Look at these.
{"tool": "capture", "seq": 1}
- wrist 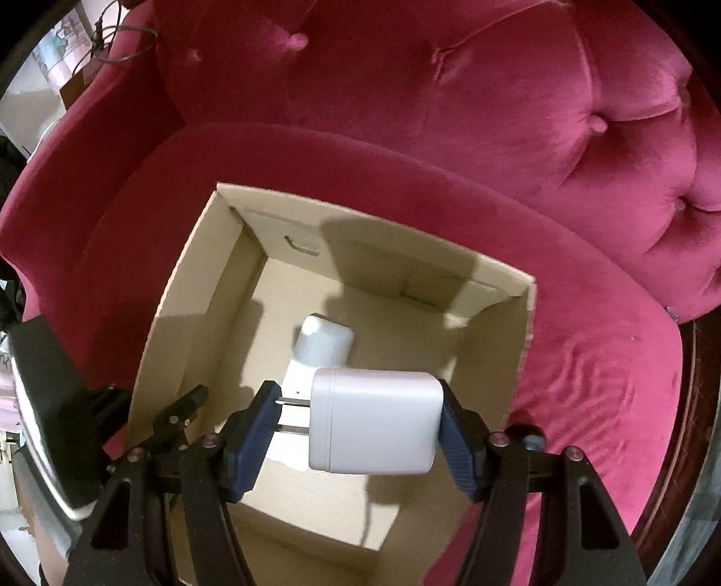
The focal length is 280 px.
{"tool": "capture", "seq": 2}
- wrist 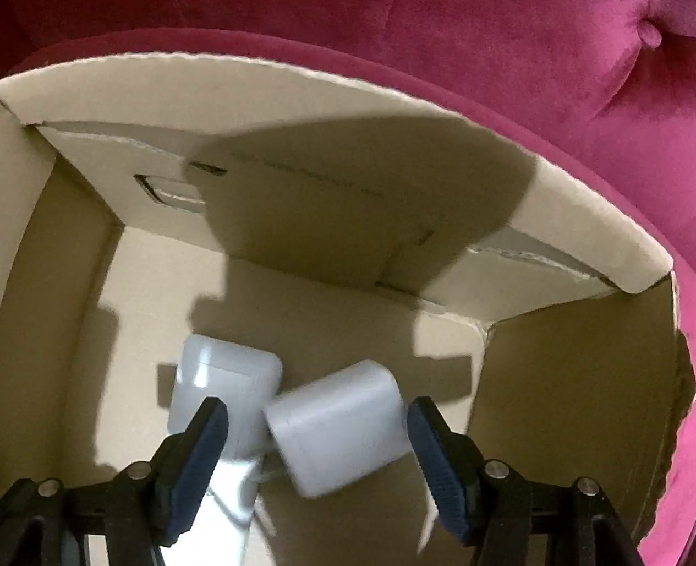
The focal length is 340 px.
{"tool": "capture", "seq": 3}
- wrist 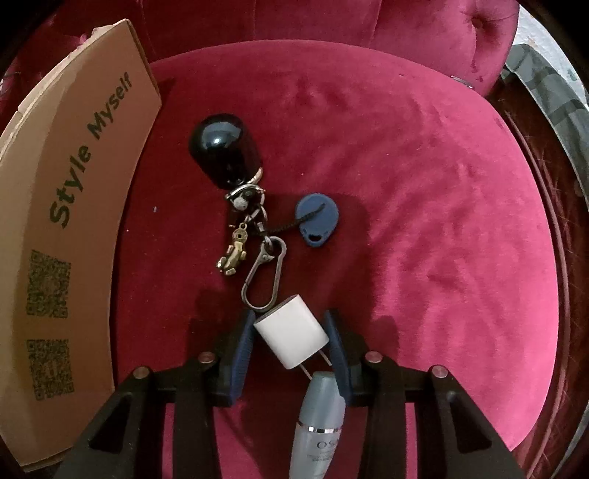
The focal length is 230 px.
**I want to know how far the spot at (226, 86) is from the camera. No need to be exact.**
172 millimetres

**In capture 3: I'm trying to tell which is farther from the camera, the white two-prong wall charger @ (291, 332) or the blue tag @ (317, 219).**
the blue tag

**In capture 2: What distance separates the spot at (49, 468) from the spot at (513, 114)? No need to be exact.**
399 millimetres

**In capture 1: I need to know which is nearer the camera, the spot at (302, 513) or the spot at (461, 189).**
the spot at (302, 513)

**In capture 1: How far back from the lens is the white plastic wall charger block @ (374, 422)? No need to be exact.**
98 millimetres

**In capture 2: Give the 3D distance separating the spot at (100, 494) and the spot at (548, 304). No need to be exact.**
162 millimetres

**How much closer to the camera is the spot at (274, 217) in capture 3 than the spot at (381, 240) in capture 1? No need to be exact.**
22 millimetres

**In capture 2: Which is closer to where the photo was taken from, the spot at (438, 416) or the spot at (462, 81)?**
the spot at (438, 416)

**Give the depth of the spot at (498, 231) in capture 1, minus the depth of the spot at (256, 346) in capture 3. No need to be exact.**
151 millimetres

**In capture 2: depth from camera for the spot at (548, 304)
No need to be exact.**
118 millimetres

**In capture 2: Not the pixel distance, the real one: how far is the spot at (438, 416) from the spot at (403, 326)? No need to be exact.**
66 millimetres

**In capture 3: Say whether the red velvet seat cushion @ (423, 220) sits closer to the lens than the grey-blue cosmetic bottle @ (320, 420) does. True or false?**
false

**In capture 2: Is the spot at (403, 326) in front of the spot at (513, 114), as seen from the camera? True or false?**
true

